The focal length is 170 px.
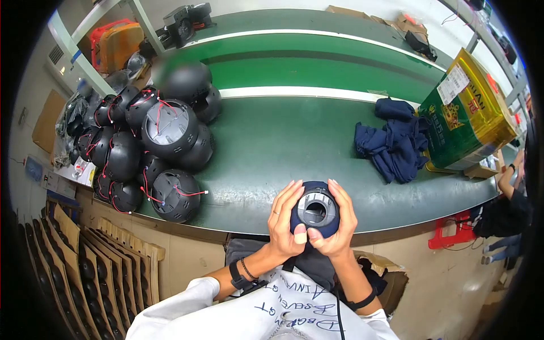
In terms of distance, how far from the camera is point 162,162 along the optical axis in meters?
0.367

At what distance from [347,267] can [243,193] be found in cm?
29.8

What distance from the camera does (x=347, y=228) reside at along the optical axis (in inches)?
11.08

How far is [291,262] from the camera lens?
46.7 cm

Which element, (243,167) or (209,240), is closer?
(243,167)

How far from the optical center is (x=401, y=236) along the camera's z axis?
114.8 centimetres

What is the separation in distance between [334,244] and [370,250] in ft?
3.439

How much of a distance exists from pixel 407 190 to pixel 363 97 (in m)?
0.328

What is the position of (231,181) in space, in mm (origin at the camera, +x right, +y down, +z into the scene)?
(-109, 45, 433)

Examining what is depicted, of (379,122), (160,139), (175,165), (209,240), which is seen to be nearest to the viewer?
(160,139)

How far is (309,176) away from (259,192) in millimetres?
127

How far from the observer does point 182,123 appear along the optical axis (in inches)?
12.37

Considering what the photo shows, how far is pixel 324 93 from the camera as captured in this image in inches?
20.24

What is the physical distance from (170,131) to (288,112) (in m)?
0.326

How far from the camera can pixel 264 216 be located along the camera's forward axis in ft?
1.316

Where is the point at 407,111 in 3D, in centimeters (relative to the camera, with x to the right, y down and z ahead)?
(40.8, -16.0, 40.0)

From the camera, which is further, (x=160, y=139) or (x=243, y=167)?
(x=243, y=167)

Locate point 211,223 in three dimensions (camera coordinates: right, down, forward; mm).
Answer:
(-159, 151, 402)

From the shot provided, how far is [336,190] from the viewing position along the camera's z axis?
0.309m

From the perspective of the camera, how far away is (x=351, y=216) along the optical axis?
28.7 centimetres

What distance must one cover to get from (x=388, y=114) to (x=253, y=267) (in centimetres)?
55.2

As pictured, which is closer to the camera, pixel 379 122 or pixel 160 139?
pixel 160 139

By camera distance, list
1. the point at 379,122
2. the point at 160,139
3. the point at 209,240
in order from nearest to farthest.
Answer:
the point at 160,139 < the point at 379,122 < the point at 209,240
